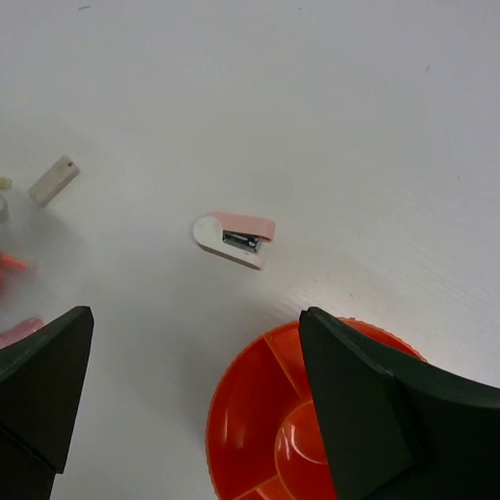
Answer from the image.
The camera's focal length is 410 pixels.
Tell me the gap between the fingertips and the small block at 59,176. Use cm. -> 31.3 cm
